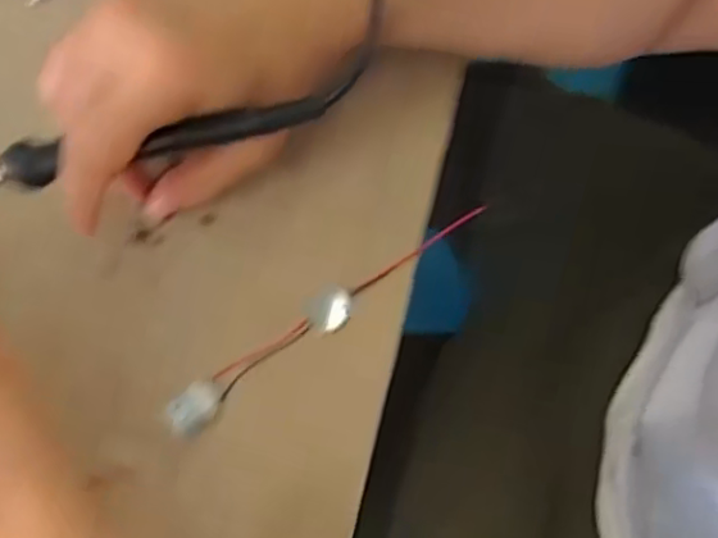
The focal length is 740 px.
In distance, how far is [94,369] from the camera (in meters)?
0.343

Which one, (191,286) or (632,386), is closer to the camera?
(191,286)

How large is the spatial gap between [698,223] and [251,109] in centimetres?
34.8

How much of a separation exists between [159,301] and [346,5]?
6.43 inches

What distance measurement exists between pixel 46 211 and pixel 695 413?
1.215 ft

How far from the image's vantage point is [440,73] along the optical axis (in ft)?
1.242

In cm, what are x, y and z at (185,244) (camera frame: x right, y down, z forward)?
(-8.8, -1.2, 36.9)

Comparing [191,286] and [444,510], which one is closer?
[191,286]

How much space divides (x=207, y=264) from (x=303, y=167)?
0.069 metres

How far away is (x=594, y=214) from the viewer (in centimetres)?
52.8

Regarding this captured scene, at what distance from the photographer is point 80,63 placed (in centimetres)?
30.7

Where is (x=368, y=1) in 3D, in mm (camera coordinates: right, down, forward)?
(3, -111, 319)

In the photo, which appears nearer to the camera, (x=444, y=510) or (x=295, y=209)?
(x=295, y=209)

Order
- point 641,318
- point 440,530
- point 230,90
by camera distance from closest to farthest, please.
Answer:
point 230,90 → point 440,530 → point 641,318

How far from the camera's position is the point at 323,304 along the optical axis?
369 millimetres

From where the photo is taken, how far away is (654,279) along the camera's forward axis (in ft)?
1.695

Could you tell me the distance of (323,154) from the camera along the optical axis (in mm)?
373

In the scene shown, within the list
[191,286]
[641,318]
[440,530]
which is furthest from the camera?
[641,318]

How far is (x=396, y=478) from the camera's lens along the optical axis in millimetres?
465

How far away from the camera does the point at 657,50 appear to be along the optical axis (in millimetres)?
441

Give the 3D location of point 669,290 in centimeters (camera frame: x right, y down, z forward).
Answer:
(21.0, 1.6, 51.4)

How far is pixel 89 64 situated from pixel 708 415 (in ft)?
1.195

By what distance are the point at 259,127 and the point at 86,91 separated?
73mm
